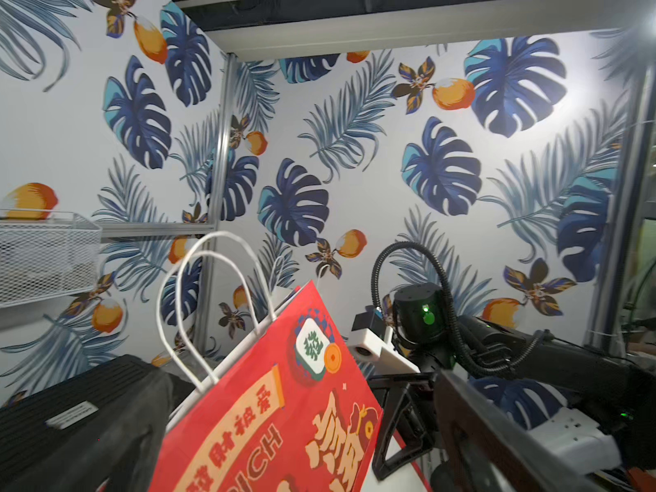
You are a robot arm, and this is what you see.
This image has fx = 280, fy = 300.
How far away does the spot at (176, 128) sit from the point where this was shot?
Close to 73.2 centimetres.
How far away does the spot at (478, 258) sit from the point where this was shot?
Close to 70.7 centimetres.
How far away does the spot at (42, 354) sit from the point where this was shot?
Close to 52.1 centimetres.
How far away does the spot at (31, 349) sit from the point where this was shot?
Close to 50.2 centimetres.
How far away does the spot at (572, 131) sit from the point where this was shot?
Close to 63.9 centimetres.
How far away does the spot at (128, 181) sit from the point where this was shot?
Close to 62.5 centimetres.
